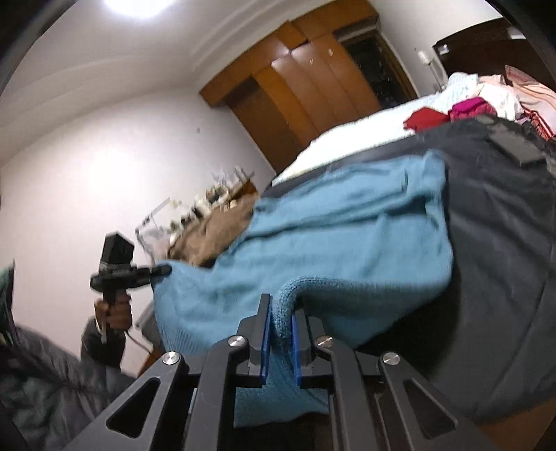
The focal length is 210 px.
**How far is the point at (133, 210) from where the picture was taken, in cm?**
Somewhere near 186.6 cm.

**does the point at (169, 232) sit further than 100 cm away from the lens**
yes

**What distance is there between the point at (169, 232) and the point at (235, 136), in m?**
~2.534 m

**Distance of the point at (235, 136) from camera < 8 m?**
yes

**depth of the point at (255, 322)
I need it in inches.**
Maybe 3.6 in.

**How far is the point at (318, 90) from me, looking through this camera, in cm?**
It's about 272.4 cm away.

